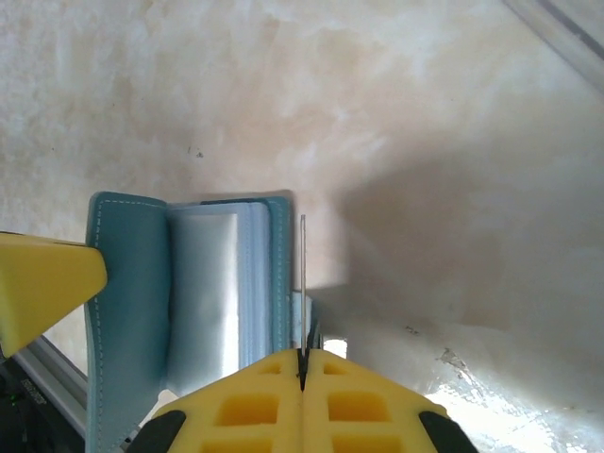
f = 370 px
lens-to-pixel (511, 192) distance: 5 inches
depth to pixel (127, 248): 6 inches
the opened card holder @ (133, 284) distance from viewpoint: 6 inches
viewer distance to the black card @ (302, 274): 6 inches
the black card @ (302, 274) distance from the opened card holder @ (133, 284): 3 inches
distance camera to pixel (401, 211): 5 inches
